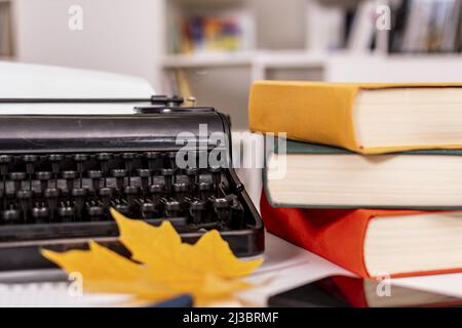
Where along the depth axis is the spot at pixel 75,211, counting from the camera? about 67.4 cm
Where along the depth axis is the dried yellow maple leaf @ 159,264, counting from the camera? about 61.9 cm
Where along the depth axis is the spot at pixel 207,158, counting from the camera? about 75.5 cm
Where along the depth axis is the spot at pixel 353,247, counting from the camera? about 65.4 cm
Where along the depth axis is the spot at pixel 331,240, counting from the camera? about 68.6 cm
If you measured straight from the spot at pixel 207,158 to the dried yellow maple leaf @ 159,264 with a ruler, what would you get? about 15.7 cm
